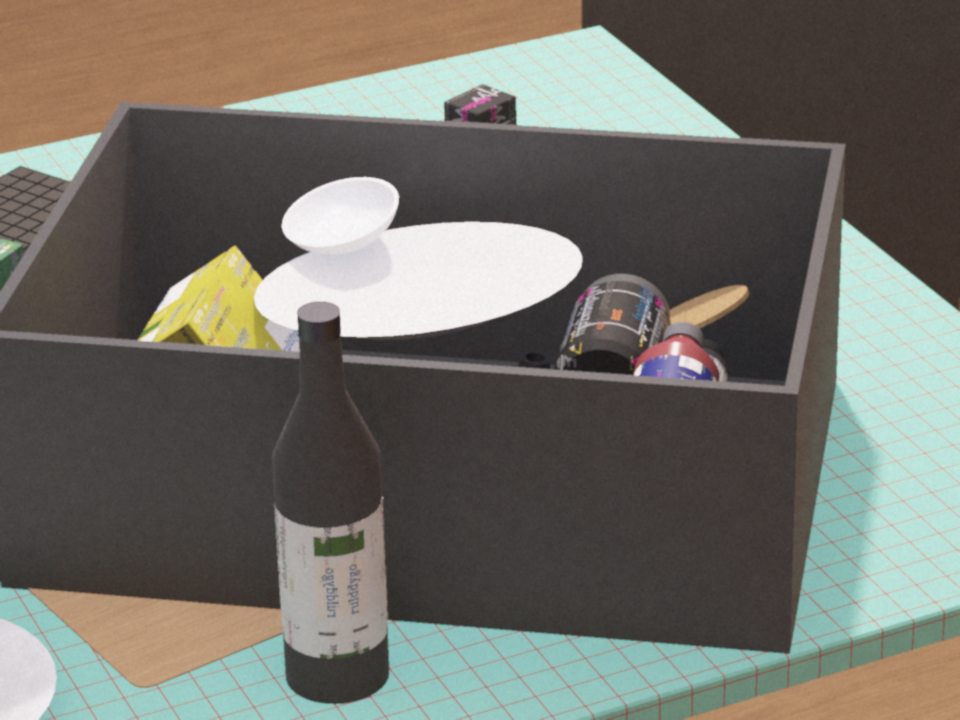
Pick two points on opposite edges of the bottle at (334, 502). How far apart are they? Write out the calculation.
True span ≈ 7.4 cm
Opposite edges: (275, 505), (381, 500)
Apparent span = √((381 − 275)² + (505 − 500)²) = 106 px
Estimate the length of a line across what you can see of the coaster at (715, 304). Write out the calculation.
True span ≈ 6.6 cm
Opposite edges: (671, 323), (747, 291)
Apparent span = √((747 − 671)² + (323 − 291)²) = 82 px
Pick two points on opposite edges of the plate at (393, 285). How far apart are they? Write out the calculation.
True span ≈ 25.4 cm
Opposite edges: (256, 306), (581, 257)
Apparent span = √((581 − 256)² + (306 − 257)²) = 329 px
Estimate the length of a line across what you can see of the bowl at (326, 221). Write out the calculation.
True span ≈ 9.4 cm
Opposite edges: (286, 235), (397, 198)
Apparent span = √((397 − 286)² + (235 − 198)²) = 117 px
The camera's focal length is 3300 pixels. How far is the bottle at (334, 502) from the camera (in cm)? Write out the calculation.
Distance = focal length × true span ÷ apparent span = 3300 × 7.4 ÷ 106 = 230.4 cm
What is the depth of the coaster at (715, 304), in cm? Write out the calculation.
Distance = focal length × true span ÷ apparent span = 3300 × 6.6 ÷ 82 = 265.6 cm
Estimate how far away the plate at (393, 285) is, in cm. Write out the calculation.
Distance = focal length × true span ÷ apparent span = 3300 × 25.4 ÷ 329 = 254.8 cm
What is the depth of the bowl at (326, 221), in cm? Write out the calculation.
Distance = focal length × true span ÷ apparent span = 3300 × 9.4 ÷ 117 = 265.1 cm
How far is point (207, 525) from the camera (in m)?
2.449
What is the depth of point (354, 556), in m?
2.314
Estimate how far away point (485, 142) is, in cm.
269.1
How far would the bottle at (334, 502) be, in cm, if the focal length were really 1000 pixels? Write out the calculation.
Distance = focal length × true span ÷ apparent span = 1000 × 7.4 ÷ 106 = 69.8 cm
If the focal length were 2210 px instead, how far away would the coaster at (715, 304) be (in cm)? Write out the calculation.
Distance = focal length × true span ÷ apparent span = 2210 × 6.6 ÷ 82 = 177.9 cm
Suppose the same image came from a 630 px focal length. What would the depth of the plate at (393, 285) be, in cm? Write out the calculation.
Distance = focal length × true span ÷ apparent span = 630 × 25.4 ÷ 329 = 48.6 cm
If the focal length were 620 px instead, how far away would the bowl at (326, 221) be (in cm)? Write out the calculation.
Distance = focal length × true span ÷ apparent span = 620 × 9.4 ÷ 117 = 49.8 cm
